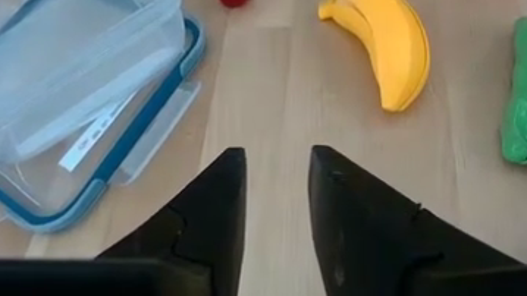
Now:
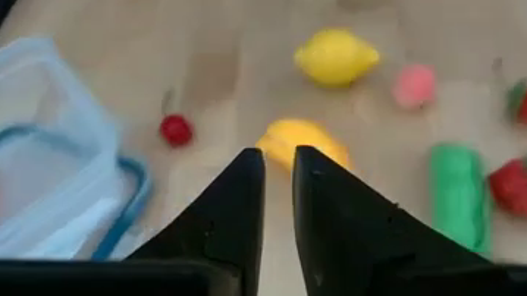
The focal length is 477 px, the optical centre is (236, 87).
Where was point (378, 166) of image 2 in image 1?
[454, 37]
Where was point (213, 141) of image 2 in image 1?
[272, 4]
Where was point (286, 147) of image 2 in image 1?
[354, 10]
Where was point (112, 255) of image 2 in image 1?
[162, 111]
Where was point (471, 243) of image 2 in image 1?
out of view
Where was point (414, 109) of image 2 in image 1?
out of view
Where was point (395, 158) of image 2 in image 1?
[475, 31]
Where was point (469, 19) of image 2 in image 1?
out of view
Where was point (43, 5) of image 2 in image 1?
out of view
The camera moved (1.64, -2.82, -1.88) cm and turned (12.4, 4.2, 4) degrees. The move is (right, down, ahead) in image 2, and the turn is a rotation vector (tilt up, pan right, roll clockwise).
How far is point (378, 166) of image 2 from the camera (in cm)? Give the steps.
Match in image 1: (454, 37)
Lens distortion: small
With the camera's turn undone = (454, 37) rotated by (-12.4, -4.2, -4) degrees = (412, 127)
Disparity in y = 127 - 166 = -39 px
Pixels from centre = 127 - 87 = 40 px
Depth = (focal length * move down - pixels from centre * move ahead) / disparity = (477 * (-2.82) - 40 * (-1.88)) / (-39) = (-1345.14 - (-75.2)) / (-39) = -1269.94 / (-39) = 32.6 cm
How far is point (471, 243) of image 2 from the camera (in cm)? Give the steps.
Match in image 1: out of view, so can't triangulate
Estimated depth ~ 24.7 cm
